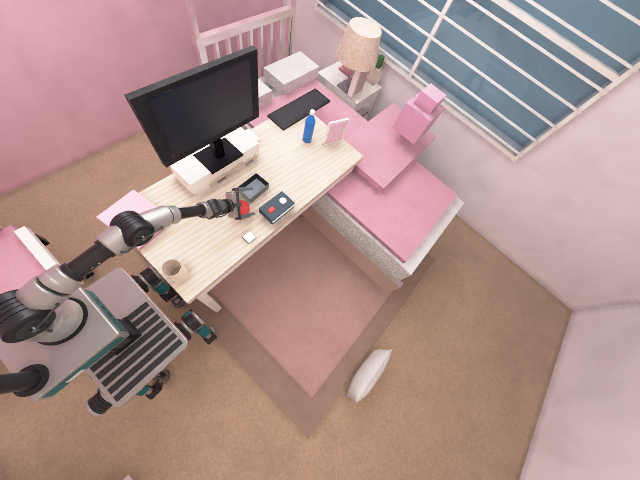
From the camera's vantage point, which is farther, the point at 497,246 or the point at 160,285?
the point at 497,246

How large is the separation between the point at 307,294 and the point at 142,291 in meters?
1.189

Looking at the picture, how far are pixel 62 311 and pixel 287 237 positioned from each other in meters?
1.597

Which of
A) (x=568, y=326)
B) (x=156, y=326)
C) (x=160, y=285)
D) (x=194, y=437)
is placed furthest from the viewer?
(x=568, y=326)

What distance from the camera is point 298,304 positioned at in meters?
2.064

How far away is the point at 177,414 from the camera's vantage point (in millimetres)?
1648

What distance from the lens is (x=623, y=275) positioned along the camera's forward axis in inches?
83.11

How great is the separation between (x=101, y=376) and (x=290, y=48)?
9.033 feet

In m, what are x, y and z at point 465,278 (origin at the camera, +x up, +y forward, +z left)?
(-0.392, 2.520, -1.480)

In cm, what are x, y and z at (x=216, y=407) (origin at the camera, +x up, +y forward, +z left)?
(-115.2, 170.4, 71.2)

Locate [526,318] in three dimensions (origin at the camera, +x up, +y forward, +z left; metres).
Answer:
(-0.785, 2.479, -2.066)

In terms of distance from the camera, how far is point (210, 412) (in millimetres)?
1687

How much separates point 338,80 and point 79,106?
2.150 m

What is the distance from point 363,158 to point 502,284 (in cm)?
202.1

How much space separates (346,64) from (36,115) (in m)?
2.326

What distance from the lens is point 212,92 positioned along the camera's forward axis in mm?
1076

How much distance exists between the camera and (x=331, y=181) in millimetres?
1659

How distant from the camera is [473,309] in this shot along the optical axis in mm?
2399

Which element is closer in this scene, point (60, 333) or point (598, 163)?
point (60, 333)

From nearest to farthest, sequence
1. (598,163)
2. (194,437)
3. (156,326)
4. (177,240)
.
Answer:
1. (156,326)
2. (177,240)
3. (194,437)
4. (598,163)

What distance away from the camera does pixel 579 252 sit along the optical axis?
7.305 ft

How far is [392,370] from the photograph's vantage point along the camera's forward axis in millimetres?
2030

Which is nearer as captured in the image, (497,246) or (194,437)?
(194,437)
